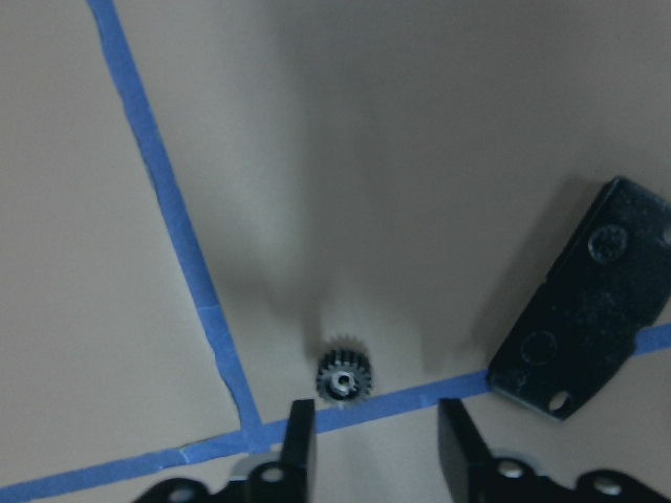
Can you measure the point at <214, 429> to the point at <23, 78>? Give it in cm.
15.2 centimeters
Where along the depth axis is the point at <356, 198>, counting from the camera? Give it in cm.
18.1 centimeters
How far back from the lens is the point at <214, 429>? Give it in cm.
20.0 centimeters
